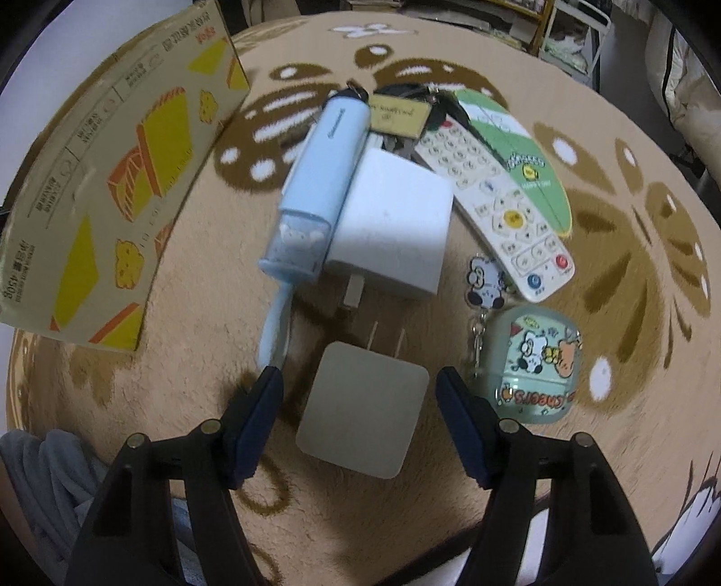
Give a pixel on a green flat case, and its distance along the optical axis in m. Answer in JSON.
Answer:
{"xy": [517, 153], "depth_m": 0.149}

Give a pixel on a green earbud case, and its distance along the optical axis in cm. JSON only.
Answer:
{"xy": [536, 365], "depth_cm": 10.4}

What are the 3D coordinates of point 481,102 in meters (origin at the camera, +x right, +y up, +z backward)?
(0.097, 0.158, -0.167)

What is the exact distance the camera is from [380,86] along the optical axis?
181 mm

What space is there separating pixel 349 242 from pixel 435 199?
0.162 feet

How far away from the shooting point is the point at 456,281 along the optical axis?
0.138 m

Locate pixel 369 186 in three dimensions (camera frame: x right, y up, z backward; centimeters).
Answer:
(0.4, 5.1, -12.0)

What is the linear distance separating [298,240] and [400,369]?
69mm

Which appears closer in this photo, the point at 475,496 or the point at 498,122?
the point at 475,496

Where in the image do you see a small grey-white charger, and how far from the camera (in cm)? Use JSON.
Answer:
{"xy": [362, 410], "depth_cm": 10.3}

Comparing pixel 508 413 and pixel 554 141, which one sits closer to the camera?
pixel 508 413

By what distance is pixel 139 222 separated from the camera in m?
0.120

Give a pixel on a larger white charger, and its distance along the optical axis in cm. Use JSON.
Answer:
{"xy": [392, 225], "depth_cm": 11.9}

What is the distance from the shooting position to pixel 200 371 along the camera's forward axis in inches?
5.16

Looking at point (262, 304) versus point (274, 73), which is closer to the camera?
point (262, 304)

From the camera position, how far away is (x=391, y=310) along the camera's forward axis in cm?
13.6

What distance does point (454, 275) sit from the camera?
0.457 ft

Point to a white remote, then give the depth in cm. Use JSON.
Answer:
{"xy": [495, 198], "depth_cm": 13.3}

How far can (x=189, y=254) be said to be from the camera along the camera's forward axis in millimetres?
149

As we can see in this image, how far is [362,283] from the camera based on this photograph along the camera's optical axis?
11.9 cm

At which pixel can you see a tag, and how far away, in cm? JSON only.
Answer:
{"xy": [399, 115], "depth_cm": 14.4}

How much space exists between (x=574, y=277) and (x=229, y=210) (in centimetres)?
22.1

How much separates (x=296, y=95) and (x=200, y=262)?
0.514ft
